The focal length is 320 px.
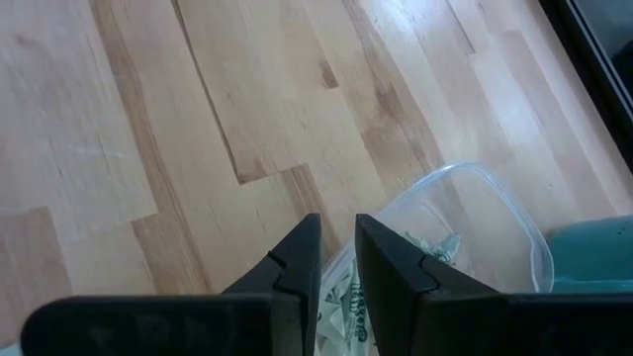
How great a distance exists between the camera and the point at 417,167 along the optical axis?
22.6cm

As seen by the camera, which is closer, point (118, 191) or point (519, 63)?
point (118, 191)

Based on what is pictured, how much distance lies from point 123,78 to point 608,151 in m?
0.409

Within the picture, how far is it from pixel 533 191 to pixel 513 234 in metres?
0.047

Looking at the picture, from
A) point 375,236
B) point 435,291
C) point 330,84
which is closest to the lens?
point 435,291

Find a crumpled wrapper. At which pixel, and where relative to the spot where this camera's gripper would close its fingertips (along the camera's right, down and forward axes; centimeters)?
(344, 304), offset (0.5, 4.9, 6.2)

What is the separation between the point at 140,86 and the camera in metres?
0.178

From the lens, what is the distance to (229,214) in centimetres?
17.6

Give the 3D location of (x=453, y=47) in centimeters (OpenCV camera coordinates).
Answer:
(11.7, -10.9, 27.1)

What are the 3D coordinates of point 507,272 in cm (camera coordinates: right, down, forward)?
(13.8, 6.8, 22.8)

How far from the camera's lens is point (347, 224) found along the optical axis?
7.77 inches

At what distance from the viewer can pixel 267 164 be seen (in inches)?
7.50

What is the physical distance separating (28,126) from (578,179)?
39.2cm

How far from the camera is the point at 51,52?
16.7cm

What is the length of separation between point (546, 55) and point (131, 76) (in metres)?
0.361

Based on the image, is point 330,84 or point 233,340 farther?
point 330,84

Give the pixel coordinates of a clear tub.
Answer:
[475, 222]

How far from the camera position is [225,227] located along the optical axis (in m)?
0.173

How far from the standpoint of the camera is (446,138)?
9.54 inches
